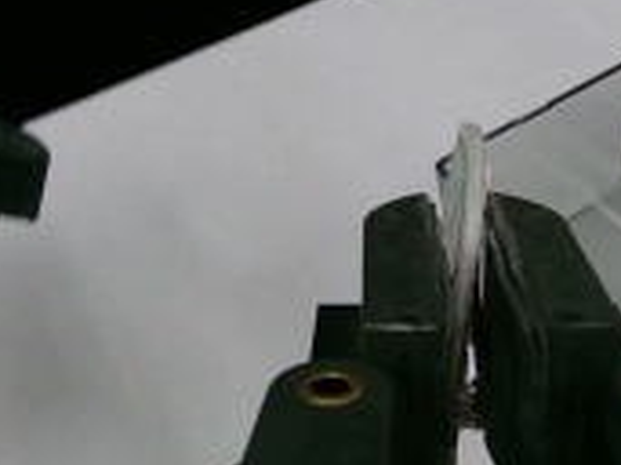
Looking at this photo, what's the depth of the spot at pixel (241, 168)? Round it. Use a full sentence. In camera coordinates, the spot at pixel (241, 168) has a depth of 0.28 m.
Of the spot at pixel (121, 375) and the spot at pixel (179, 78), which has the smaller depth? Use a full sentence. From the camera's viewpoint, the closer of the spot at pixel (121, 375) and the spot at pixel (179, 78) is the spot at pixel (121, 375).
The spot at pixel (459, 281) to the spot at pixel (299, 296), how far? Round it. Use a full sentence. The distance of the spot at pixel (459, 281) from the spot at pixel (299, 296) is about 0.14 m.
